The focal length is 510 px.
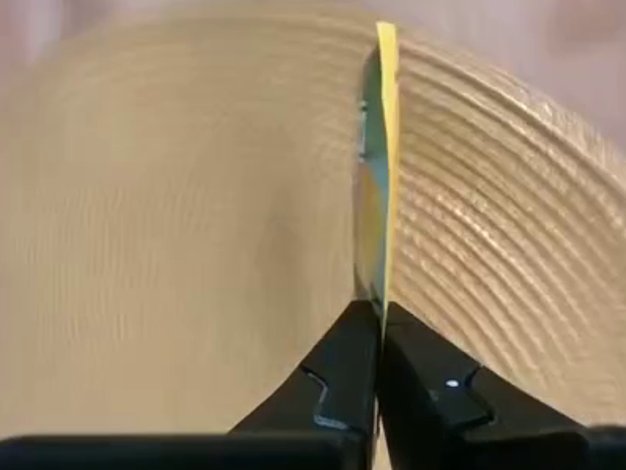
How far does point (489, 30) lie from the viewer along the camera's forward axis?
0.153 metres

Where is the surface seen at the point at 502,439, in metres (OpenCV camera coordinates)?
(0.020, 0.022, 0.054)

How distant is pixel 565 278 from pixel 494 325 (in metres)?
0.025

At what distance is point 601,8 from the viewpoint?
14.4 cm

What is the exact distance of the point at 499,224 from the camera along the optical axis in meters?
0.155

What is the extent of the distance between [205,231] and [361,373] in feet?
0.397

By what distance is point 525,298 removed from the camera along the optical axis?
15.4cm

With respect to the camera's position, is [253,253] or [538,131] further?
[253,253]

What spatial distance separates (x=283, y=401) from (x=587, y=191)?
0.402ft

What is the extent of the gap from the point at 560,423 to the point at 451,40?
5.02 inches

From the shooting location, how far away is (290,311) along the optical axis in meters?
0.176

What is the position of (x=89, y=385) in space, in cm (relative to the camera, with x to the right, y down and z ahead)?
(-8.7, 5.9, 20.2)

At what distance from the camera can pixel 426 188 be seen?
161mm

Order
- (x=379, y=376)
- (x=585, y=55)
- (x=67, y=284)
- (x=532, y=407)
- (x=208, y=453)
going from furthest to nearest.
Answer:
(x=67, y=284) → (x=585, y=55) → (x=379, y=376) → (x=532, y=407) → (x=208, y=453)

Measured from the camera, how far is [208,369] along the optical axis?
0.186m

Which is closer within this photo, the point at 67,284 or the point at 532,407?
the point at 532,407

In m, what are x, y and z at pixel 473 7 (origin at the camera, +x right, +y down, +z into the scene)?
(0.049, -0.069, 0.154)

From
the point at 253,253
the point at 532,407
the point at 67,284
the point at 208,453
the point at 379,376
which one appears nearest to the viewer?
the point at 208,453

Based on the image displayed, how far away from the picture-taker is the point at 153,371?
193 millimetres

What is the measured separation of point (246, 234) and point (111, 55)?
0.274 feet

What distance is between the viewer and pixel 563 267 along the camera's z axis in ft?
0.493

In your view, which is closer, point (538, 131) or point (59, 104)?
point (538, 131)

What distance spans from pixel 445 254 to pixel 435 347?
82mm
